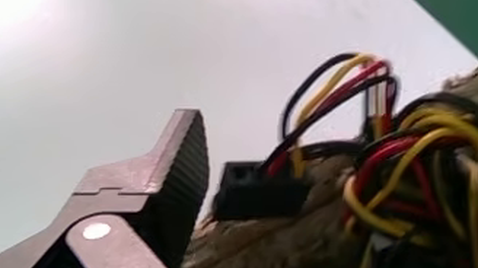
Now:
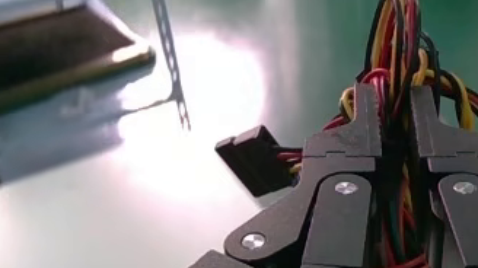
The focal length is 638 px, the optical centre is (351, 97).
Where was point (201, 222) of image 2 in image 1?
out of view
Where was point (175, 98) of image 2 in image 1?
out of view
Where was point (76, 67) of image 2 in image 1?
out of view
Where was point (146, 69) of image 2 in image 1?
out of view
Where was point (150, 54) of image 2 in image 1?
out of view
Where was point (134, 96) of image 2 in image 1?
out of view
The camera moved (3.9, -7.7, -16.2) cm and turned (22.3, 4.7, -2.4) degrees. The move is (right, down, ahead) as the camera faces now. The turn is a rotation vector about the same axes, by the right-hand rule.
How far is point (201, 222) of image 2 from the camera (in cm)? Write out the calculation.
Same point in image 1: out of view, so can't triangulate
Depth: about 87.8 cm
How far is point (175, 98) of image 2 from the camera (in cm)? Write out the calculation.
Same point in image 1: out of view, so can't triangulate
Depth: about 176.3 cm
